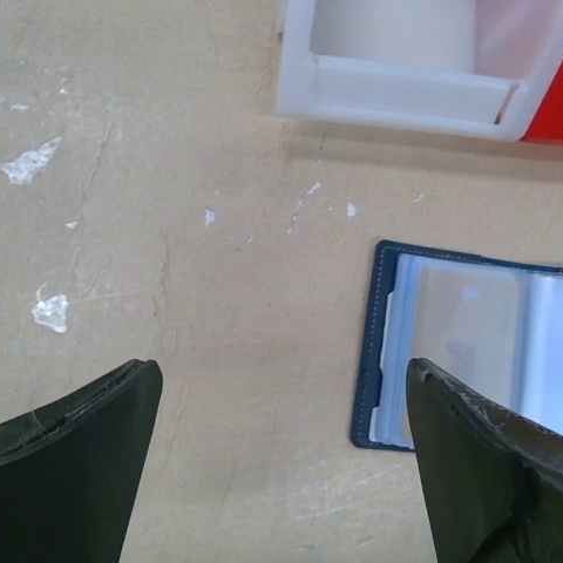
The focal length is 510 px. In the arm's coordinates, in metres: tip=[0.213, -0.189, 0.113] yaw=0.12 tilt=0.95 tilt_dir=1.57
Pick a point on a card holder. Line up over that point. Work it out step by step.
Card holder: at (519, 353)
Going straight down, the gripper lands at: (254, 359)
Error right in the picture ≈ 0.133 m
Error up in the picture ≈ 0.002 m
Picture right, in the arm's axes = (cos(yaw), sin(yaw)) = (cos(0.12), sin(0.12)) = (0.993, 0.120)
Picture up, in the arm's axes = (-sin(yaw), cos(yaw)) = (-0.120, 0.993)
Move = error right × picture right + error up × picture up = 0.133 × (0.993, 0.120) + 0.002 × (-0.120, 0.993) = (0.132, 0.018) m
New position = tip + move = (0.213, -0.189) + (0.132, 0.018) = (0.345, -0.171) m
Distance to move = √(0.132² + 0.018²) = 0.133 m
Already lined up (within 0.02 m)? 0.133 ≥ 0.02, so no
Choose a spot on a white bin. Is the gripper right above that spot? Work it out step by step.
White bin: at (394, 93)
Going straight down, the gripper lands at: (254, 359)
Error right in the picture ≈ 0.055 m
Error up in the picture ≈ 0.117 m
Picture right, in the arm's axes = (cos(yaw), sin(yaw)) = (cos(0.12), sin(0.12)) = (0.993, 0.120)
Picture up, in the arm's axes = (-sin(yaw), cos(yaw)) = (-0.120, 0.993)
Move = error right × picture right + error up × picture up = 0.055 × (0.993, 0.120) + 0.117 × (-0.120, 0.993) = (0.041, 0.123) m
New position = tip + move = (0.213, -0.189) + (0.041, 0.123) = (0.254, -0.066) m
Distance to move = √(0.041² + 0.123²) = 0.130 m
Lined up (within 0.02 m)? 0.130 ≥ 0.02, so no
